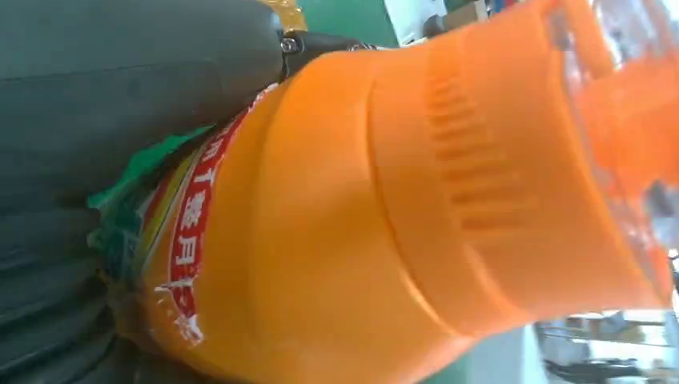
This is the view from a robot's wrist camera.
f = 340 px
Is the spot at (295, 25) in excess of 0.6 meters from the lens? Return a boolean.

False

